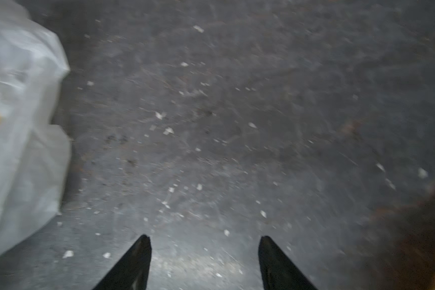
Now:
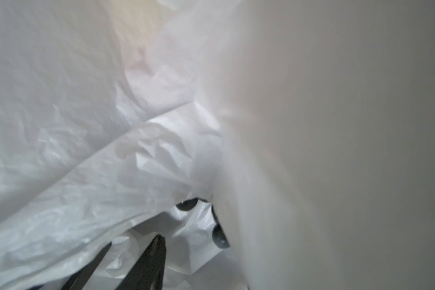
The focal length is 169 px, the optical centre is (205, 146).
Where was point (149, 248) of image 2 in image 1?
on the gripper
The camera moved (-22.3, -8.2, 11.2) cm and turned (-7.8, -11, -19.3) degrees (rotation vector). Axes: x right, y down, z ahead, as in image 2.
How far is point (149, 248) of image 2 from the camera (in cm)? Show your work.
Same point in image 1: it moves with the camera, so can't triangulate
Depth by eye ≈ 8.0 cm
